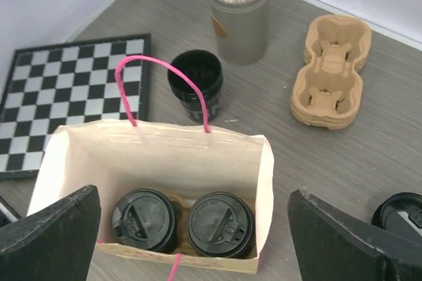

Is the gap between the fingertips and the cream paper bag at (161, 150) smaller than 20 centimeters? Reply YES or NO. NO
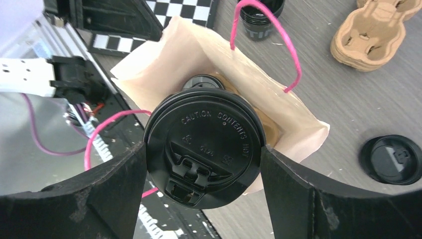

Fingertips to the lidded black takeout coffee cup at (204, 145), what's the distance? approximately 0.8 centimeters
